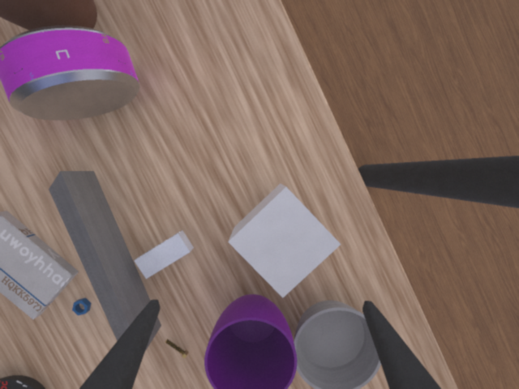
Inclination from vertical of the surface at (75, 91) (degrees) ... 0
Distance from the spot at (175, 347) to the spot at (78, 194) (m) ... 0.162
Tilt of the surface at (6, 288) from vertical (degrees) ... 90
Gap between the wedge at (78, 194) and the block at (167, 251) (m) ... 0.008
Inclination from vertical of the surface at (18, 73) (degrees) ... 73
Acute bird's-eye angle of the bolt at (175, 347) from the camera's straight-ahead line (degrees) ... 50
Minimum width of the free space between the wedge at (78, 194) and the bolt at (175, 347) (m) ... 0.013
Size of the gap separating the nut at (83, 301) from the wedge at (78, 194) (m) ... 0.007
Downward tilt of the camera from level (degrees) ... 85
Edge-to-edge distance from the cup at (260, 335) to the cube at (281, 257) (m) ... 0.016
